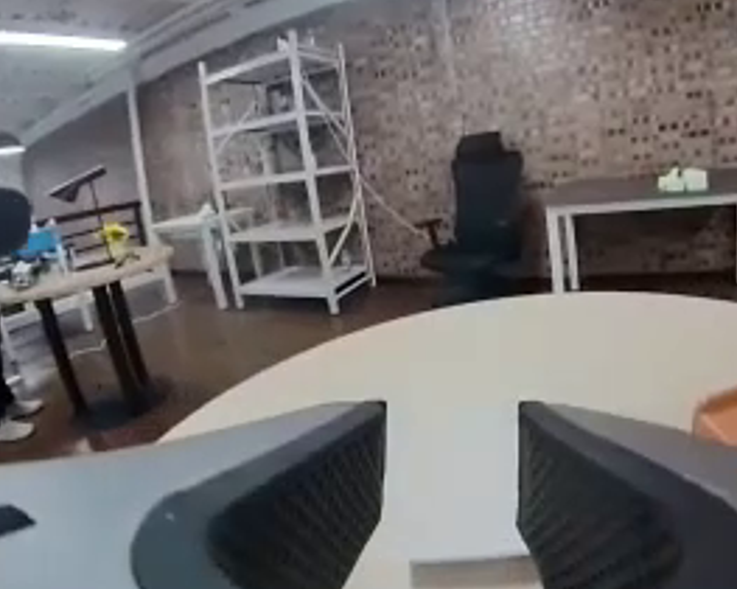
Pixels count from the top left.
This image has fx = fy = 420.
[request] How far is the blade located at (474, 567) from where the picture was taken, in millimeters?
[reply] 324
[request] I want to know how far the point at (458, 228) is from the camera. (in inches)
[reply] 103.6
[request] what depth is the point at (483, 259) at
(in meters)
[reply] 2.449
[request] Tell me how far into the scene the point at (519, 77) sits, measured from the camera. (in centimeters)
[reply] 235.6
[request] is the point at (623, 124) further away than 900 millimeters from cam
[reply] Yes.
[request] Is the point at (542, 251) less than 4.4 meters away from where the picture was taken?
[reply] Yes.
